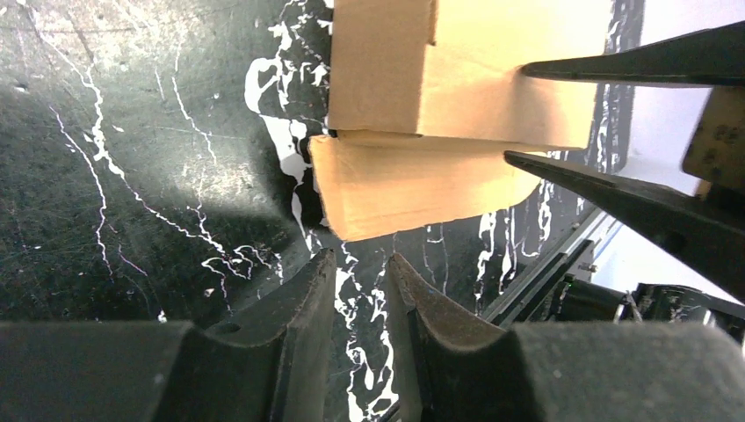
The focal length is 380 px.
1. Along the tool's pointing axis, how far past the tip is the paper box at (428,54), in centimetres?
4.3 centimetres.
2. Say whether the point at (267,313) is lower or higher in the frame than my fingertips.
Lower.
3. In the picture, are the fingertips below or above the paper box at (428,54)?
Below.
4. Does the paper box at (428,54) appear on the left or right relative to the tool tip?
Right.
